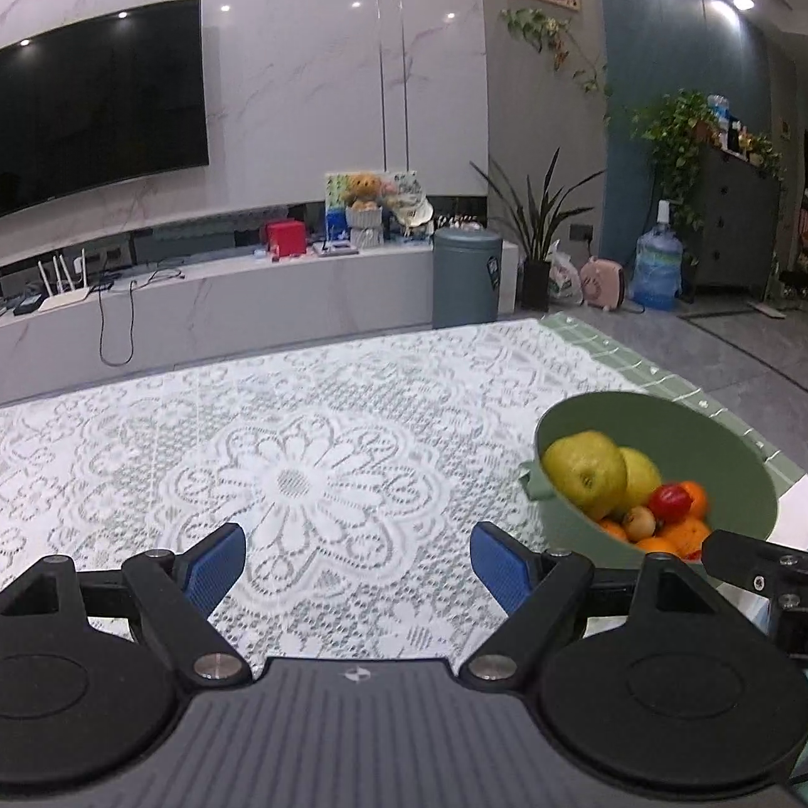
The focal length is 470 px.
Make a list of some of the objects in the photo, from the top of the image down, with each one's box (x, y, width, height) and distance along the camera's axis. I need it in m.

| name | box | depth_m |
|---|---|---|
| potted snake plant | [470, 147, 134, 164] | 1.831 |
| blue water jug | [632, 200, 51, 111] | 1.996 |
| red box | [266, 220, 41, 37] | 1.630 |
| gray trash can | [432, 228, 70, 101] | 1.511 |
| white router | [38, 250, 51, 62] | 1.450 |
| green bowl | [523, 391, 255, 177] | 0.332 |
| orange fruit | [681, 481, 28, 39] | 0.286 |
| red fruit | [647, 484, 46, 39] | 0.272 |
| small brown fruit | [622, 506, 35, 37] | 0.276 |
| orange fruit | [661, 516, 50, 42] | 0.264 |
| orange fruit | [635, 536, 46, 20] | 0.258 |

